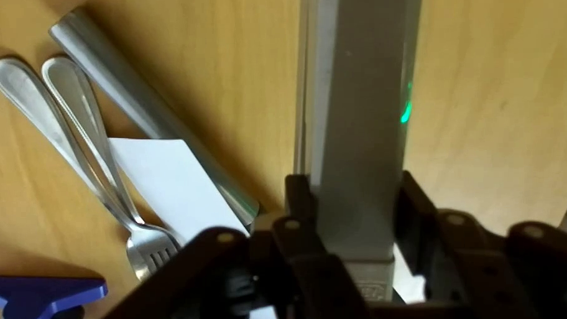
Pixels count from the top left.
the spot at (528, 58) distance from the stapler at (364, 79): 18.8 centimetres
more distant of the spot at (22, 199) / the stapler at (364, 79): The spot at (22, 199)
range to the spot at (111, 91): 24.0 centimetres
